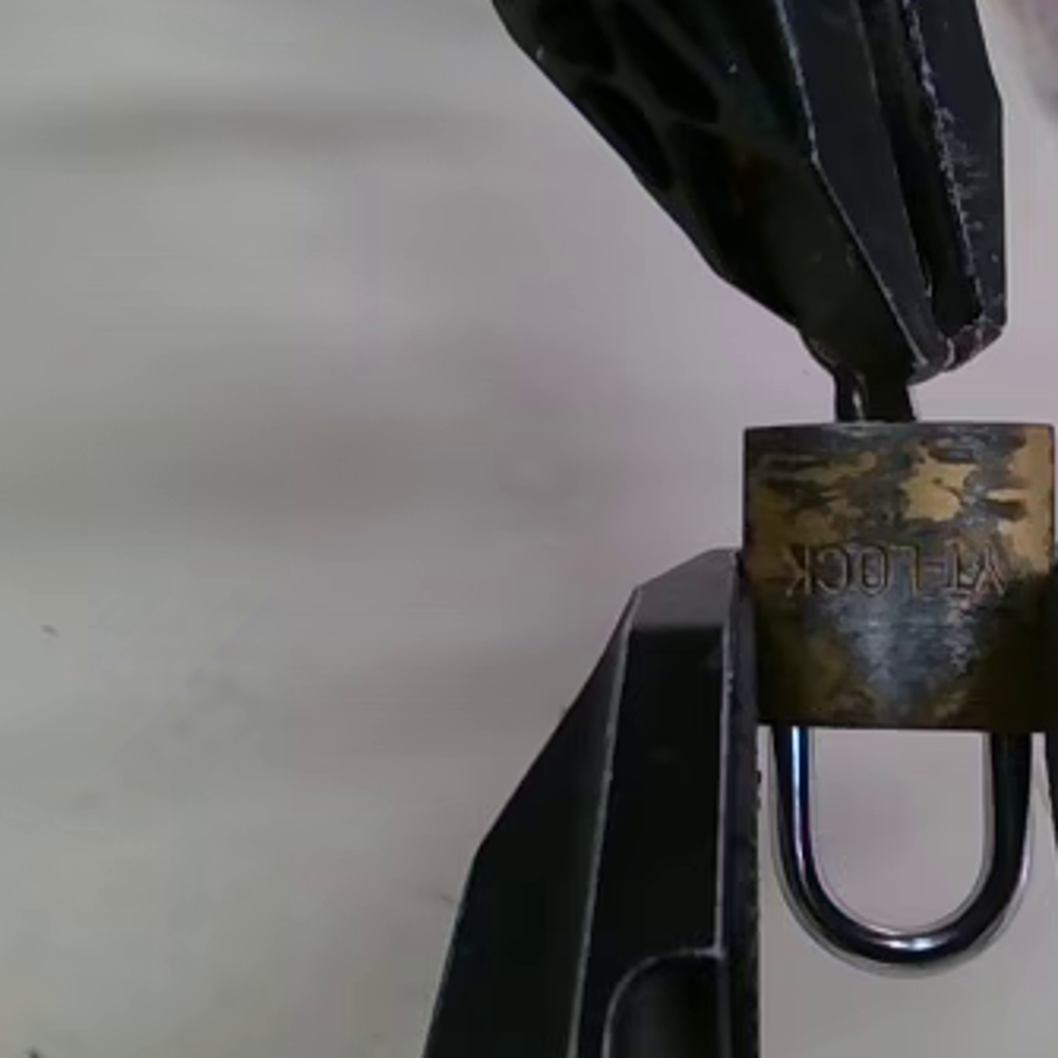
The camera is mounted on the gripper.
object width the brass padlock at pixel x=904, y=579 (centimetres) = 2.3
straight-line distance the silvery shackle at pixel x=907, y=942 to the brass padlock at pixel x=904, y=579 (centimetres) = 3.2
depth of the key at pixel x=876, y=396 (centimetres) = 10.9
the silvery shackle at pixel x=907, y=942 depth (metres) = 0.104
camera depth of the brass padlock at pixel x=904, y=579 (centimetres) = 9.6
